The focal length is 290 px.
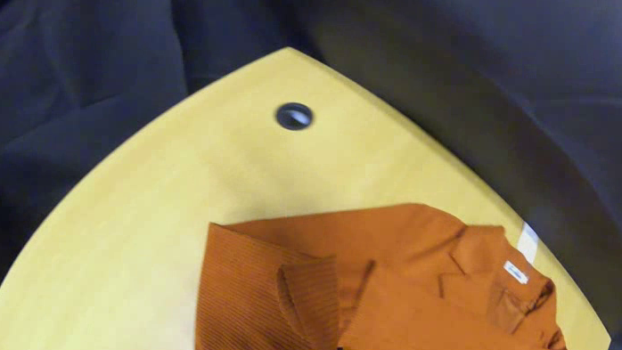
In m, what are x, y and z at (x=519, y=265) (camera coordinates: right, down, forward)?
(0.304, 0.133, 0.314)

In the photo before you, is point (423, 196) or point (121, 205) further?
point (423, 196)

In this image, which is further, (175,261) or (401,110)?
(401,110)

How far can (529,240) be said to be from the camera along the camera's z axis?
34.4 cm

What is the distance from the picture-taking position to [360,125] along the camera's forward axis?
40.1 centimetres

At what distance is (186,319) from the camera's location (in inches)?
9.32

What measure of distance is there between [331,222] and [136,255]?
0.225 m

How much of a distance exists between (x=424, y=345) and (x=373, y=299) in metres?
0.092

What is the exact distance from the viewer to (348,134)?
1.277 feet

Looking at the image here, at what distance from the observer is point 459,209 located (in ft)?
1.161

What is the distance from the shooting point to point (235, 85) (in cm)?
41.1

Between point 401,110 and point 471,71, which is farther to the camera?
point 401,110

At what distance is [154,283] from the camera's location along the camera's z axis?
249mm

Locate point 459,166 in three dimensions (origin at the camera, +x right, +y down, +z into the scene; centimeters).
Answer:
(22.2, -2.3, 39.2)

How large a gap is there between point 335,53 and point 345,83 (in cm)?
7.6

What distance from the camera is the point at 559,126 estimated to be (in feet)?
0.655

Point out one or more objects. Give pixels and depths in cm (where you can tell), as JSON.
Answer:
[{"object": "table", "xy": [122, 264], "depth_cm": 25.2}, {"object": "sleeve", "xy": [301, 300]}]

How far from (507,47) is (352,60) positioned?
21.3cm
